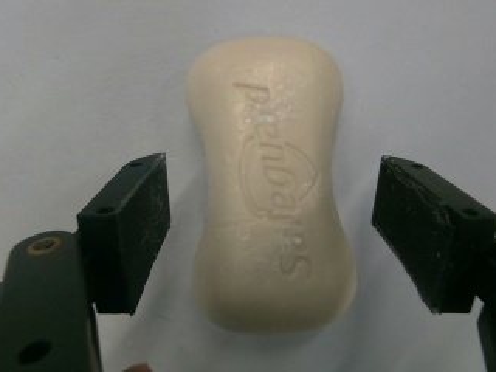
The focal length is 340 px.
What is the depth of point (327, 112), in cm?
10.3
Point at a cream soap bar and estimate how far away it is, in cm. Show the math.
Location: (275, 267)
Opposite edges: (267, 37), (276, 332)
Size in the image = √((276 - 267)² + (332 - 37)²) = 295 px
True size ≈ 9.0 cm
Distance = focal length · true size / size in the image = 340 · 9.0 / 295 = 10.4 cm
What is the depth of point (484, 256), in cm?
7.2
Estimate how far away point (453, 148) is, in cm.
13.2
